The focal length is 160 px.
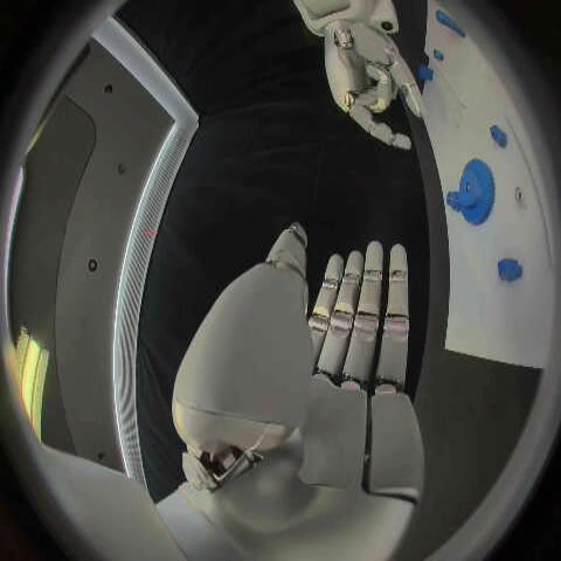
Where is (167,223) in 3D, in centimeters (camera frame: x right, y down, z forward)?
(-76.8, -29.8, 86.8)

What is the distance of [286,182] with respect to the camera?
2.047 ft

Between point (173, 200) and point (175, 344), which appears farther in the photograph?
point (173, 200)

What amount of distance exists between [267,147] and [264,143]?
41 millimetres

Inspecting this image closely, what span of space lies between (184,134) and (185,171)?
31.8 cm

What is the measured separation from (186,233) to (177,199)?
12.38 inches

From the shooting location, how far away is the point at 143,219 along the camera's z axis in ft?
2.753

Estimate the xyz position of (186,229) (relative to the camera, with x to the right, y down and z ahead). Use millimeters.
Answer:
(-542, -225, 778)

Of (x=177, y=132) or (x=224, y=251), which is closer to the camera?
(x=224, y=251)

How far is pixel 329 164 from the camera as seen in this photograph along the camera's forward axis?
58.2cm

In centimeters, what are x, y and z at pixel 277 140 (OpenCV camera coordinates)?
(-3.0, -56.4, 69.2)

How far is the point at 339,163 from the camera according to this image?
0.574 m

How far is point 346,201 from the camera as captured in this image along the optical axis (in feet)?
1.869

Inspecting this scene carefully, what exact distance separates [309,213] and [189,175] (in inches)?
34.61

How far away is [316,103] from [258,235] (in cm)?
73.6

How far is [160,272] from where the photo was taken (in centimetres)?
80.2

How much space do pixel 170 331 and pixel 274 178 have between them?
0.795 meters

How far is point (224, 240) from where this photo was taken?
66.7cm

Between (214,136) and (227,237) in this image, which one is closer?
(227,237)

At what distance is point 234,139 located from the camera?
0.805 meters

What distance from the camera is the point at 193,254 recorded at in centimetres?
72.0
